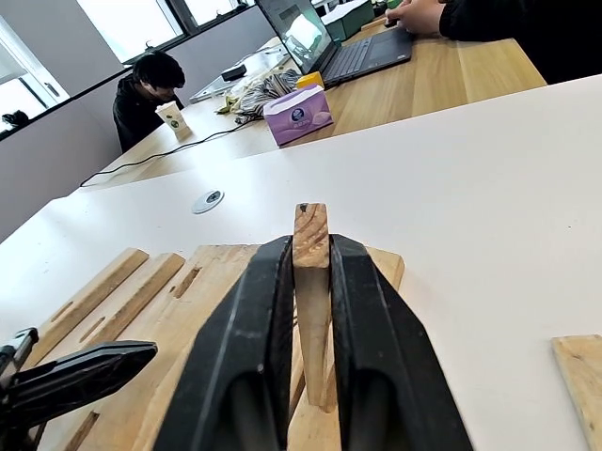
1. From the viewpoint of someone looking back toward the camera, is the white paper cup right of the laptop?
Yes.
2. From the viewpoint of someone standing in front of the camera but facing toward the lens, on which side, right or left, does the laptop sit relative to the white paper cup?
Left.
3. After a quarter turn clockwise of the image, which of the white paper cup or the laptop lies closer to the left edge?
The white paper cup.
